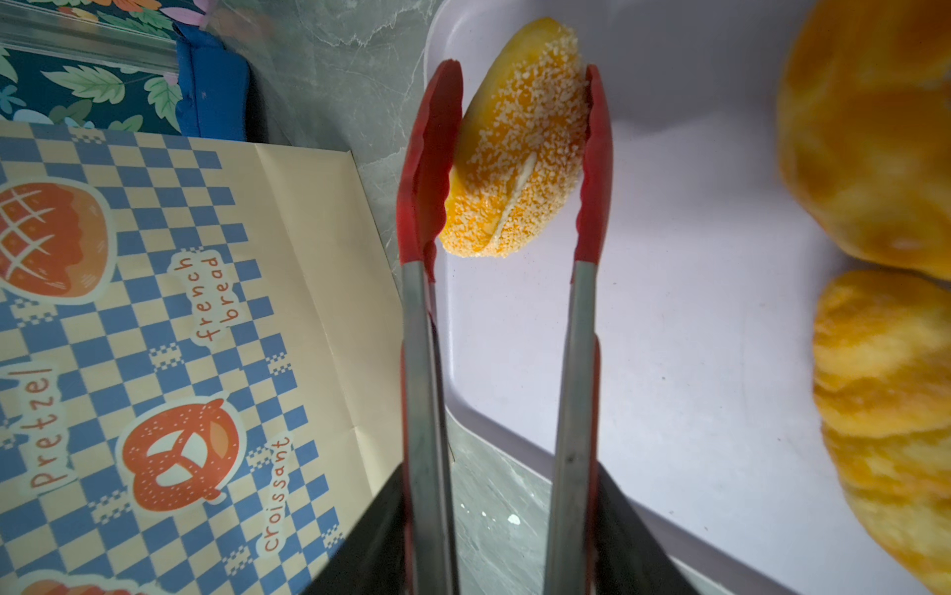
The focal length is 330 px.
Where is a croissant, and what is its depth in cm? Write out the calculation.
Position in the image: (883, 319)
Endpoints: (882, 270), (882, 546)
Size in the image = 546 - 270 = 276 px
True size ~ 8.4 cm
Distance from the camera = focal length * true size / size in the image = 330 * 8.4 / 276 = 10.0 cm
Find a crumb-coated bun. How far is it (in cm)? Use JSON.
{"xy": [520, 147], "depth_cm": 12.3}
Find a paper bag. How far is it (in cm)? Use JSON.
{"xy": [199, 300], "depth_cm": 19.7}
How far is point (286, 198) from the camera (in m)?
0.245
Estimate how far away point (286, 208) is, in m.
0.243
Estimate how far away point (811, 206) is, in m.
0.112
